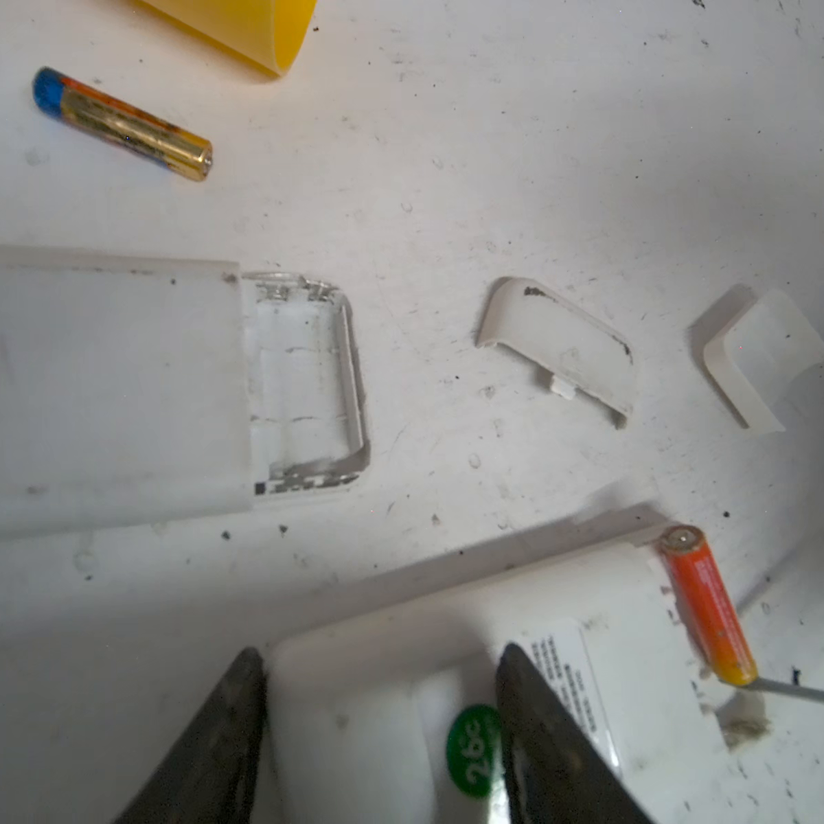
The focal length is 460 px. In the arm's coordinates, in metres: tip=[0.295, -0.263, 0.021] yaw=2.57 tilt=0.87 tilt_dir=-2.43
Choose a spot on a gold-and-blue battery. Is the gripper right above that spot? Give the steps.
Gold-and-blue battery: at (123, 125)
Where the gripper would land: (373, 669)
Offset right in the image ≈ -0.066 m
Offset up in the image ≈ 0.119 m
Image right, in the arm's axes = (cos(yaw), sin(yaw)) = (cos(2.57), sin(2.57)) = (-0.841, 0.541)
Image up, in the arm's axes = (-sin(yaw), cos(yaw)) = (-0.541, -0.841)
Move = offset right × image right + offset up × image up = -0.066 × (-0.841, 0.541) + 0.119 × (-0.541, -0.841) = (-0.009, -0.136) m
Target = tip + move = (0.295, -0.263) + (-0.009, -0.136) = (0.286, -0.399) m
Length of the move = √((-0.009)² + (-0.136)²) = 0.136 m
Lined up (within 0.02 m)? 0.136 ≥ 0.02, so no
